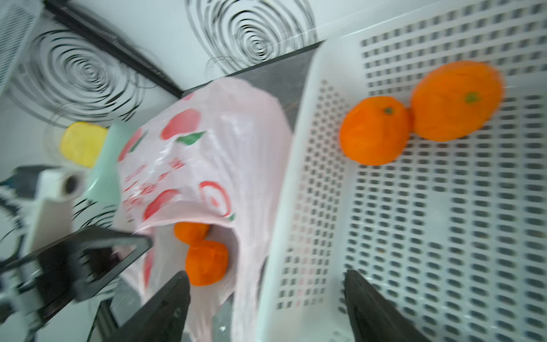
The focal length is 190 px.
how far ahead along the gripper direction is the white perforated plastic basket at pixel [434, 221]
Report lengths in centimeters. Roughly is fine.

Around 10 cm

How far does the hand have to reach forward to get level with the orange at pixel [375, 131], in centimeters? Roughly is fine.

Around 14 cm

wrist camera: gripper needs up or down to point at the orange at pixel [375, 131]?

Up

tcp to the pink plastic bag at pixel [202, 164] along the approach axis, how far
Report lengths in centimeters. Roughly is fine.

Around 15 cm

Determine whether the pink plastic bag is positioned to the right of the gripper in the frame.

No

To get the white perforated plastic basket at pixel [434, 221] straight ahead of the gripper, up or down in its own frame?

Down

